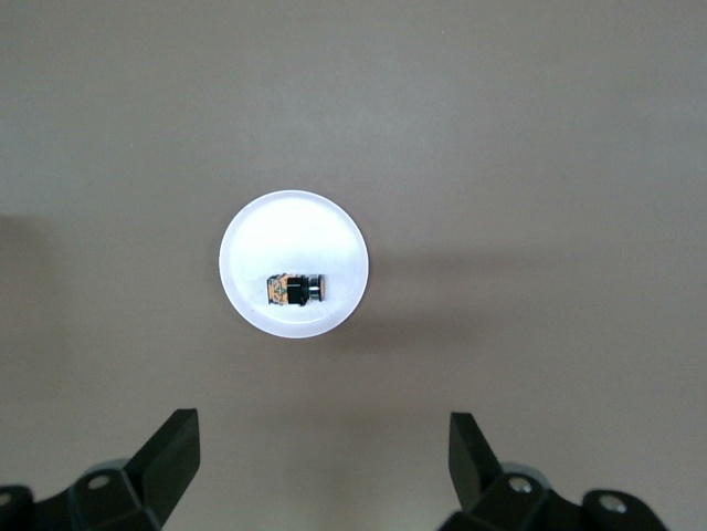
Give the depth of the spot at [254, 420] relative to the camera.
58.6cm.
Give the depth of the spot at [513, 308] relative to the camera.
54.4cm.
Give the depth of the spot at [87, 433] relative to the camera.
59.8cm.
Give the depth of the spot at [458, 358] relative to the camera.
55.8cm.
